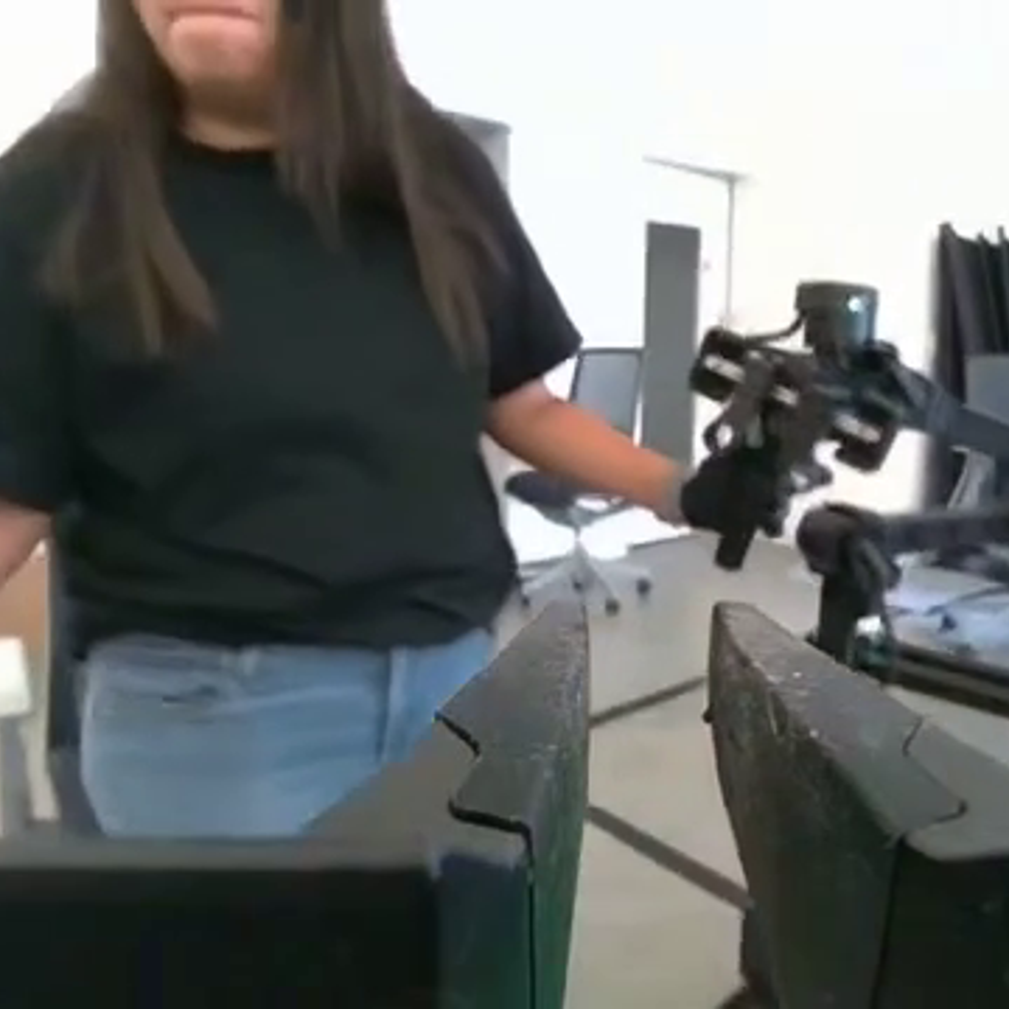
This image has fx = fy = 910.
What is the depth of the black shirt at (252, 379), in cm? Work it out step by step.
True size ~ 35.2 cm
Edges: (252, 155), (252, 643)
Apparent size = 643 - 155 = 488 px
Depth = focal length * true size / apparent size = 910 * 35.2 / 488 = 65.6 cm
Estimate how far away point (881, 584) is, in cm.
87.6
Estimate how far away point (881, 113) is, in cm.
456.6
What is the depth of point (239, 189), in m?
0.634
